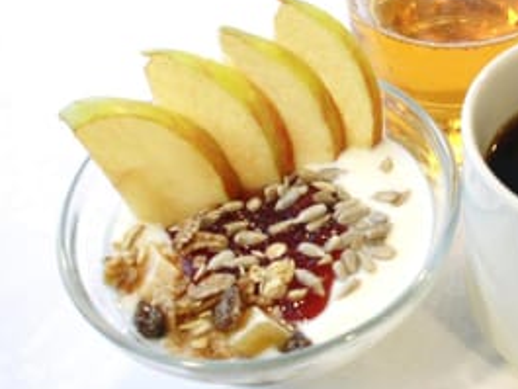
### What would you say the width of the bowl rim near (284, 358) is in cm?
About 10.3 cm.

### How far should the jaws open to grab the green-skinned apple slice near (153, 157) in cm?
About 3.0 cm.

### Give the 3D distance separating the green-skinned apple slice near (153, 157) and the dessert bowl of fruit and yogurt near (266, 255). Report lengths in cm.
About 4.5 cm.

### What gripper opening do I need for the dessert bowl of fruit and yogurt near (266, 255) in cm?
About 11.6 cm.

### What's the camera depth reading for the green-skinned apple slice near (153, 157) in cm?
About 39.4 cm.

